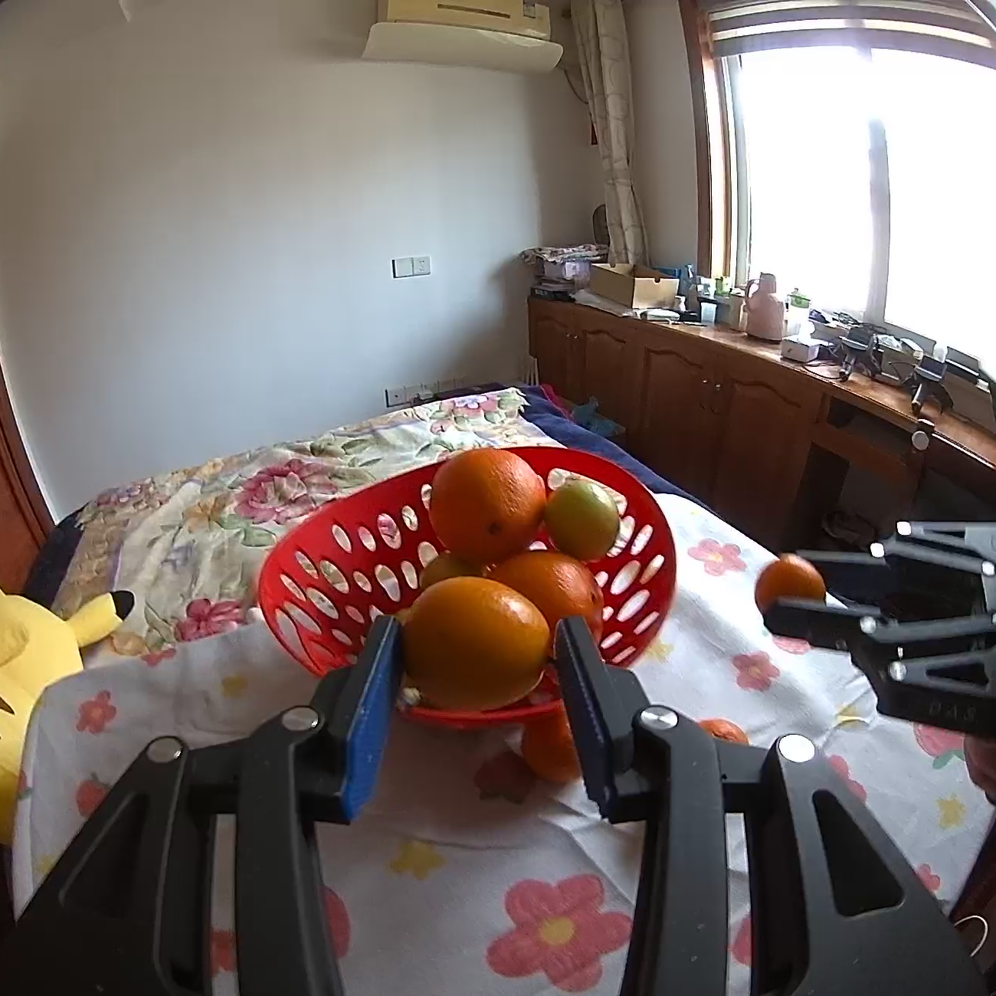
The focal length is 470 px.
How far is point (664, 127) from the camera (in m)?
1.39
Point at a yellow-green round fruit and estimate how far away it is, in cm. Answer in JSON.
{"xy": [582, 516], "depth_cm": 28.1}
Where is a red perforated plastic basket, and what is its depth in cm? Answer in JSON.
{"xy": [332, 567], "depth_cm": 30.8}
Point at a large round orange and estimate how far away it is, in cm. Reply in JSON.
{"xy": [474, 643], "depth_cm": 10.5}
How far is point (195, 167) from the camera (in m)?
1.20
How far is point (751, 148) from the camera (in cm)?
123.3
